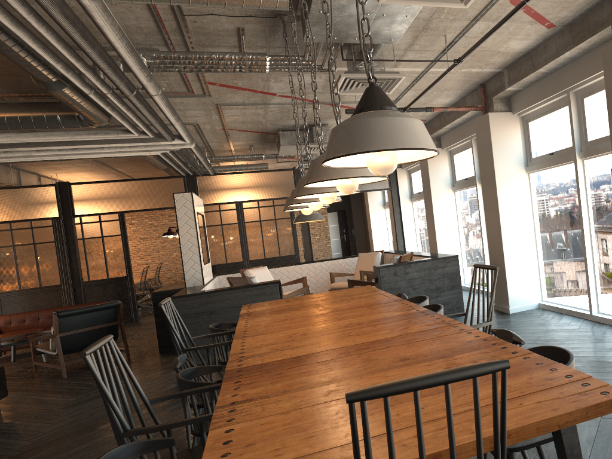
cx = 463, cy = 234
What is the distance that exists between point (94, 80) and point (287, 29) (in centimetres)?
151

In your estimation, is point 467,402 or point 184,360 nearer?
point 467,402

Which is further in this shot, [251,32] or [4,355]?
[4,355]

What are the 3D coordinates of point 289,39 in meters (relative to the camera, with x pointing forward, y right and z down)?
(4.43, -1.56, -1.74)

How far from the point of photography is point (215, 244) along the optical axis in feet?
34.6

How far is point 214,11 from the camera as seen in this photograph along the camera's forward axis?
147 inches

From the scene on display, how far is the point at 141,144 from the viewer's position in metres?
6.22

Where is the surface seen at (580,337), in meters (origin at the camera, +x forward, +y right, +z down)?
(5.05, 1.18, 1.04)

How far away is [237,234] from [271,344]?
894cm

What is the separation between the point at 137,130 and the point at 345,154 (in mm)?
5536

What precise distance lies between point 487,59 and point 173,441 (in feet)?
16.2

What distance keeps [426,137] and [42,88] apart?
4272 mm

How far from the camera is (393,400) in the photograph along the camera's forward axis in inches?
62.9

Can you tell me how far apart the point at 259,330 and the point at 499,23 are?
2.75m

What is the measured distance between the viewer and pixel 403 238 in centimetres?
1101

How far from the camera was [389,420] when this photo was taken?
102 cm

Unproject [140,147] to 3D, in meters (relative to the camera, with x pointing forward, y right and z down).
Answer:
(6.48, -4.22, -1.13)

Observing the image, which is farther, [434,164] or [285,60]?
[434,164]

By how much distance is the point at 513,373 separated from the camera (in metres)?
1.73

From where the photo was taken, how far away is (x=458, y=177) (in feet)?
30.3

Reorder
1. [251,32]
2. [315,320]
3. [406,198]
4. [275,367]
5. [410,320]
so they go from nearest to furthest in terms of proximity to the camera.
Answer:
[275,367]
[410,320]
[315,320]
[251,32]
[406,198]

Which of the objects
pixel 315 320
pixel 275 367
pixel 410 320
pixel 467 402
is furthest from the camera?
pixel 315 320

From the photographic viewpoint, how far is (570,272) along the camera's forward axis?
616cm
